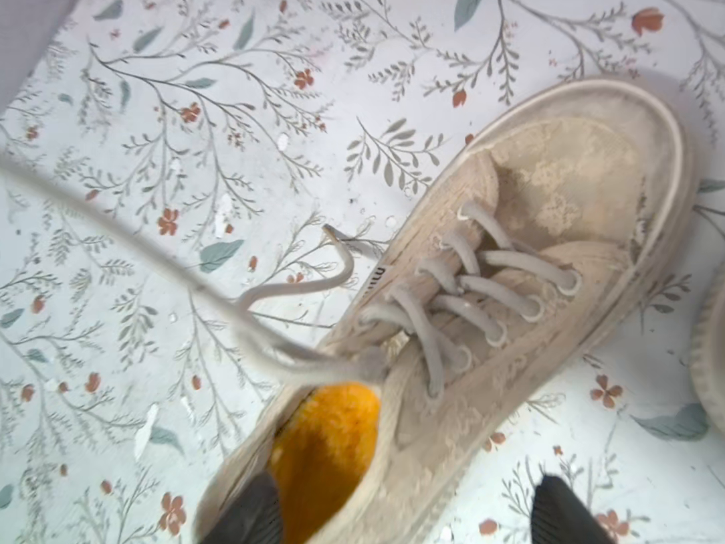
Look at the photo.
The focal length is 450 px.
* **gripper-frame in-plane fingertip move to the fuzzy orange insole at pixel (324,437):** Left: 35 mm and down: 62 mm.
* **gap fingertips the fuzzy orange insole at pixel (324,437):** 102 mm.
